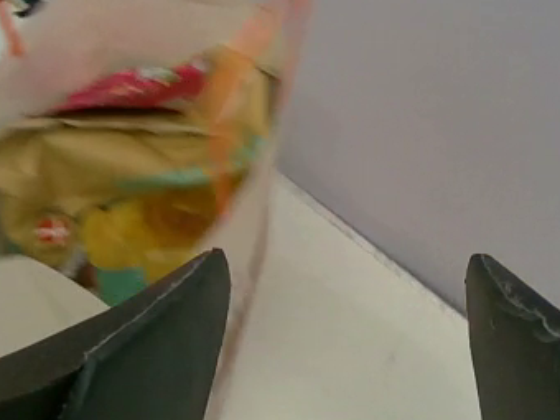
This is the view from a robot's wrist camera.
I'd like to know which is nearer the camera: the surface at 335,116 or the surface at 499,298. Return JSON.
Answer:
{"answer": "surface at 499,298"}
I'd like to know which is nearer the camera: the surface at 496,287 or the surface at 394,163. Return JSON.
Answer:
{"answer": "surface at 496,287"}
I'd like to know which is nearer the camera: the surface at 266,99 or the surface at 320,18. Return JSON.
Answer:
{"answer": "surface at 266,99"}
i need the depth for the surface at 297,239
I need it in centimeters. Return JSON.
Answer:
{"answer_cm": 59.7}
